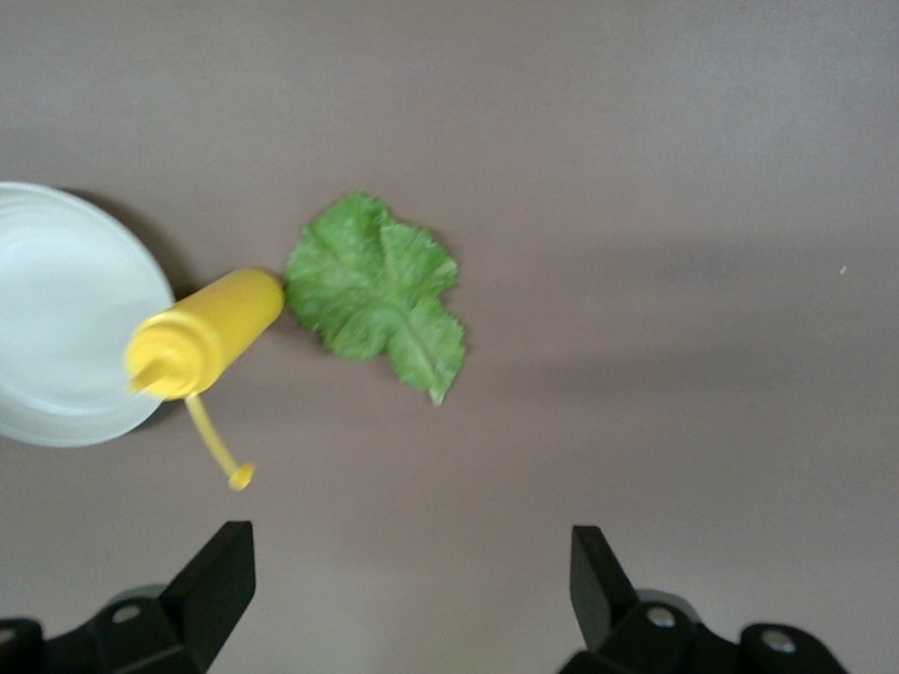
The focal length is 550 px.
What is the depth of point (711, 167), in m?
0.394
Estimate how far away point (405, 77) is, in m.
0.370
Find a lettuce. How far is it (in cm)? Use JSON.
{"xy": [377, 294], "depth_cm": 40.5}
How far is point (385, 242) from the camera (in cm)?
38.6
